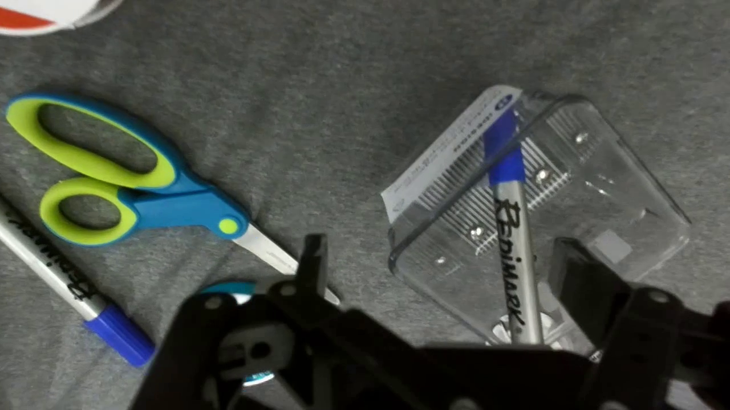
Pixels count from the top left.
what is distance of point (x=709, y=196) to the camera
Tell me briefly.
Point (x=709, y=196) sits about 27.9 centimeters away.
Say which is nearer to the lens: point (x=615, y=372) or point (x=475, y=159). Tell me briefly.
The closer one is point (x=615, y=372).
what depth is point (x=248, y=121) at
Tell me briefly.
Point (x=248, y=121) sits about 21.7 centimeters away.
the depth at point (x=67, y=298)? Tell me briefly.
I'd estimate 24.2 centimeters.
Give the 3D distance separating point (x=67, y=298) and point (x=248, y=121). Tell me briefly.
Approximately 15.0 centimeters.
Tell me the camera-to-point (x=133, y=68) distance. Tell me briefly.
Point (x=133, y=68) sits about 19.9 centimeters away.
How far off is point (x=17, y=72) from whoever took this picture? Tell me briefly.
I'd say 19.4 centimeters.
